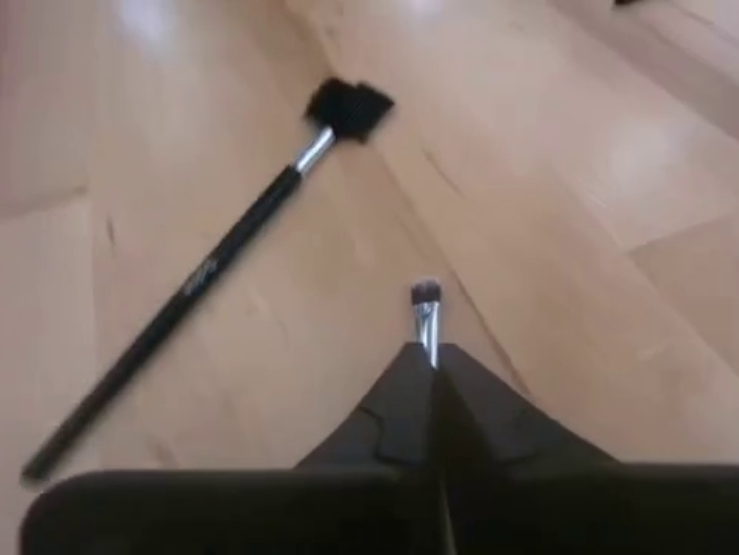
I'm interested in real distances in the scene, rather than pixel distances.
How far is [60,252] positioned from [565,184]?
0.140 m

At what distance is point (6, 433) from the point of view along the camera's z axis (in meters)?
0.105

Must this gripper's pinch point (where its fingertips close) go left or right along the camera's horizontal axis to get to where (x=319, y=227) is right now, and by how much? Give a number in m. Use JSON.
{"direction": "left", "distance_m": 0.027}

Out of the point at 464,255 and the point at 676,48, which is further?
the point at 676,48

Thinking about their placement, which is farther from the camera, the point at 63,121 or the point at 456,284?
the point at 63,121

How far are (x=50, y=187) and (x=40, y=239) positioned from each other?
2.1 cm

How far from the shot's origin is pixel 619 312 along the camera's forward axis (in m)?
0.115

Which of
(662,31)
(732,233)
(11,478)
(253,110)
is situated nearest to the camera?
(11,478)

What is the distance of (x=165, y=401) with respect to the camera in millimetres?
107

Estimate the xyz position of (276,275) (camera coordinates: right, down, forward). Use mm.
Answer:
(-23, -1, 127)

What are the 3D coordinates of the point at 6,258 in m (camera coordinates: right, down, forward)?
(-0.096, -0.005, 0.134)

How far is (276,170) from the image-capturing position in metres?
0.150

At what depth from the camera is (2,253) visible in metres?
0.135

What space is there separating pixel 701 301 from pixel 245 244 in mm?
114

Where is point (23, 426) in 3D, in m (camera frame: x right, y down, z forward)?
(-0.072, 0.031, 0.106)

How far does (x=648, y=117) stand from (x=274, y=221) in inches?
4.83

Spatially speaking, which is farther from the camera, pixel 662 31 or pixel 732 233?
pixel 662 31

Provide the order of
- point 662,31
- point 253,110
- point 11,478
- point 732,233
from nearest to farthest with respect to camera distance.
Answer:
point 11,478
point 732,233
point 253,110
point 662,31

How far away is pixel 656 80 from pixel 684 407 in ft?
0.400

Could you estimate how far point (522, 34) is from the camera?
0.190 meters

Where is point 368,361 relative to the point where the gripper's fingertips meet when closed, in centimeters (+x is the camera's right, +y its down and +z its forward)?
(-1.4, -0.1, 0.2)

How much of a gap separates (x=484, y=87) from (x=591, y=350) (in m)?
0.103

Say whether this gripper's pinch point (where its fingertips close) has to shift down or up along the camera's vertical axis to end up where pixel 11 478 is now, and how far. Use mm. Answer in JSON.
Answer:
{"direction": "down", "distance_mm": 20}

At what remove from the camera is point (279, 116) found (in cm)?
16.6

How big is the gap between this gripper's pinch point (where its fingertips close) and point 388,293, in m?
0.022

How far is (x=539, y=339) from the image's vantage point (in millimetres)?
112

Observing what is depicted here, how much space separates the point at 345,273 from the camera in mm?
126
